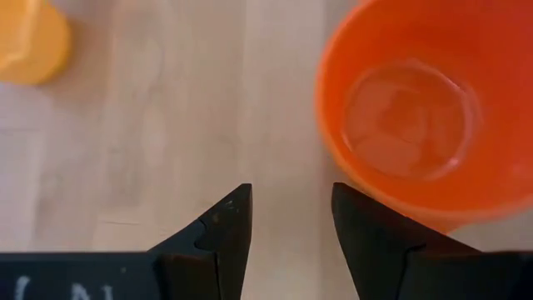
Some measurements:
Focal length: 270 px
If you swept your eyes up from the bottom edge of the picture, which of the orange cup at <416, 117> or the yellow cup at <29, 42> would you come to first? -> The orange cup.
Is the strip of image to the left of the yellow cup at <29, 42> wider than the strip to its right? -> No.
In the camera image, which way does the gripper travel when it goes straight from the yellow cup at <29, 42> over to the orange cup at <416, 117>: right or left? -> Right.
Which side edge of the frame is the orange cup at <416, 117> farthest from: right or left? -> Left.
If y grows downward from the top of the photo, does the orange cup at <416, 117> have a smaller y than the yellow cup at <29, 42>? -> No.
